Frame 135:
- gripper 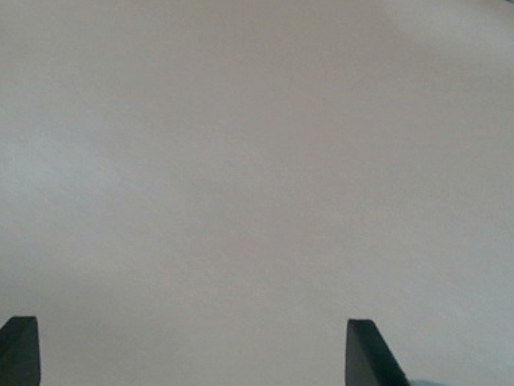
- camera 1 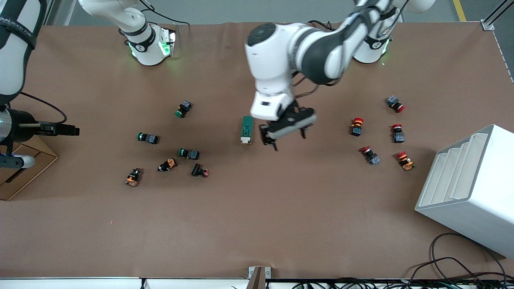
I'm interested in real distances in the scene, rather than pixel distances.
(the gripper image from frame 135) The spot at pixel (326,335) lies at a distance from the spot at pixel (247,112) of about 20.9 centimeters.
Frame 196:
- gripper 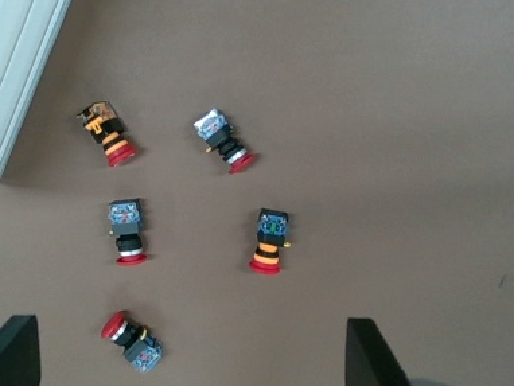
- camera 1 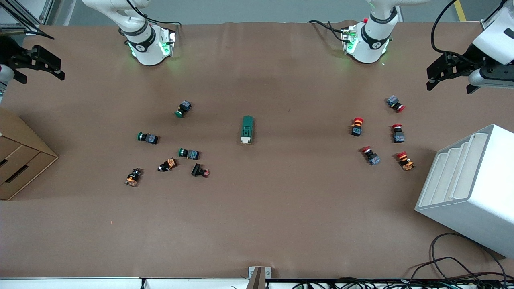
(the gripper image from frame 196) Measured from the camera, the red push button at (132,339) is 66.2 centimeters away.
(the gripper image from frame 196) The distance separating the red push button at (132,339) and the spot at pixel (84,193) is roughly 19.4 centimeters.
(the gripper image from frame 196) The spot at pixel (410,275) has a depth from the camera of 68.0 centimeters.
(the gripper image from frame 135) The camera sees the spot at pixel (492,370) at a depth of 43.5 centimeters.
